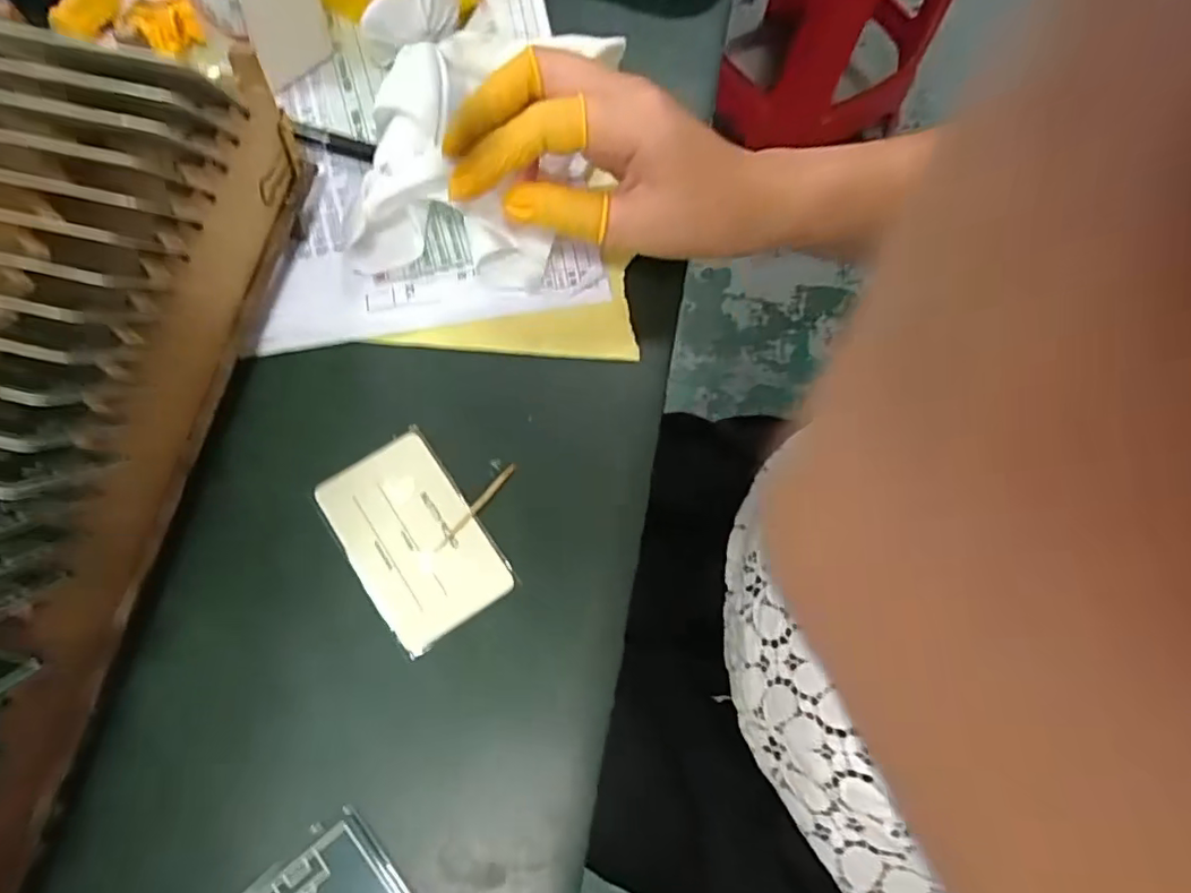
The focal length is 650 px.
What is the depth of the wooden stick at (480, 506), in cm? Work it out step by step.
Endpoints: (514, 464), (438, 549)
Real span ≈ 5.1 cm
Apparent span = √((514 - 438)² + (549 - 464)²) = 114 px
Depth = focal length × real span / apparent span = 650 × 5.1 / 114 = 29.1 cm
